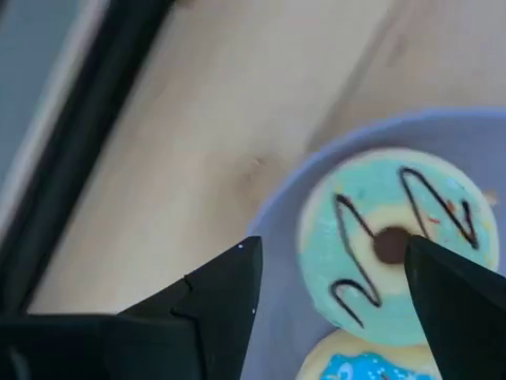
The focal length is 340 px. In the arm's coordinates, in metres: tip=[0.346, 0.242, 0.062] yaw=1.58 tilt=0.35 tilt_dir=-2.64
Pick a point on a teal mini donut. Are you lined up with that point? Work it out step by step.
Teal mini donut: pixel (394, 194)
Spot straight below the gripper: (342, 242)
Offset right in the picture ~ 0.019 m
Offset up in the picture ~ 0.019 m
Picture right, in the arm's axes = (cos(yaw), sin(yaw)) = (cos(1.58), sin(1.58)) = (-0.009, 1.000)
Picture up, in the arm's axes = (-sin(yaw), cos(yaw)) = (-1.000, -0.009)
Move = offset right * picture right + offset up * picture up = 0.019 * (-0.009, 1.000) + 0.019 * (-1.000, -0.009) = (-0.019, 0.019) m
New position = tip + move = (0.346, 0.242) + (-0.019, 0.019) = (0.327, 0.261) m
Distance to move = sqrt((-0.019)**2 + 0.019**2) = 0.027 m
Lined up (within 0.02 m)? 0.027 >= 0.02, so no
